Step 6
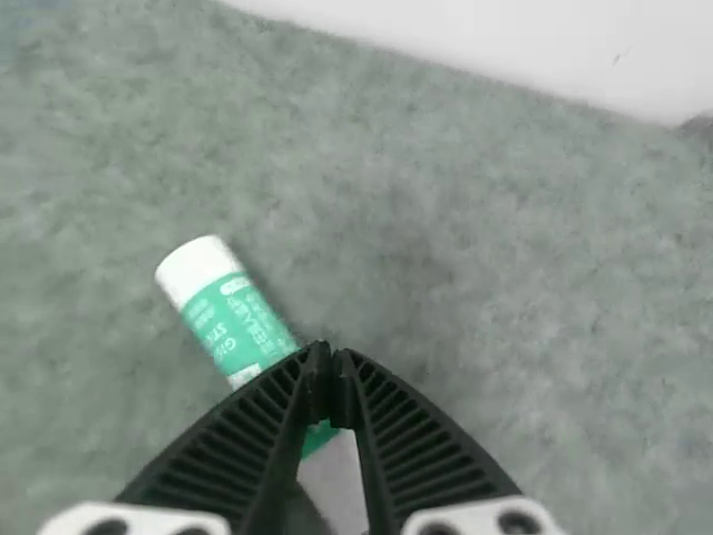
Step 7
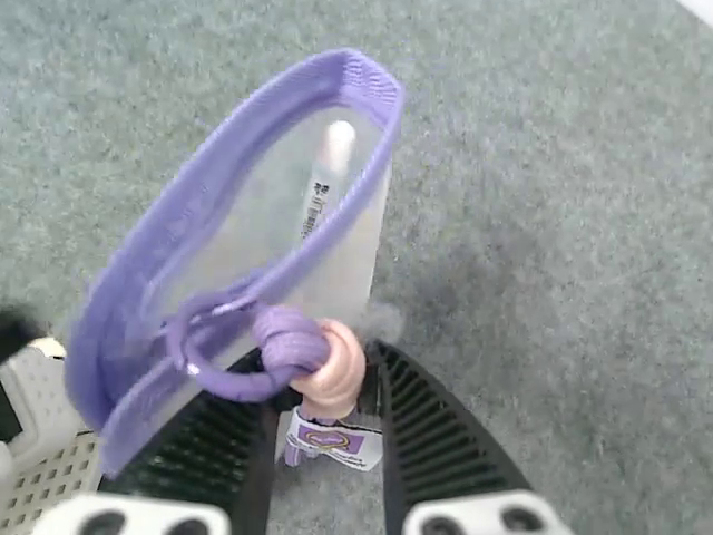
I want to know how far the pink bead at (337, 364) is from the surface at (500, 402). roughly 240 mm
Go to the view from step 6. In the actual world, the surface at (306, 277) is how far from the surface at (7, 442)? 85 mm
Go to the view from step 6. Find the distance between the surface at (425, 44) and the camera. It's about 227 mm away.
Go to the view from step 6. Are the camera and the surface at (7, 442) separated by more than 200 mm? No
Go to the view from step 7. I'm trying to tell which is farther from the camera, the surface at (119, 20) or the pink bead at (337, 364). The surface at (119, 20), by depth.
